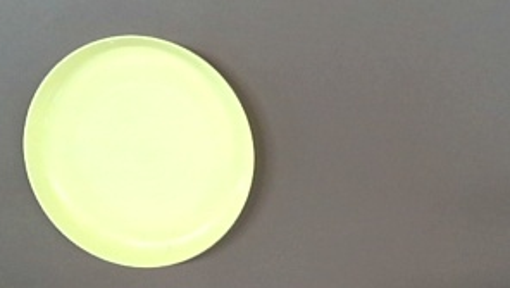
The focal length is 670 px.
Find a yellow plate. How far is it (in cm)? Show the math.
Location: (135, 137)
Endpoints: (24, 151), (254, 151)
Size in the image = 254 - 24 = 230 px
Real size ≈ 18.5 cm
Depth = focal length * real size / size in the image = 670 * 18.5 / 230 = 53.9 cm
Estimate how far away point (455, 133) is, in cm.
51.9
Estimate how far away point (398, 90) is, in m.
0.515
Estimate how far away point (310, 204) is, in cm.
54.2
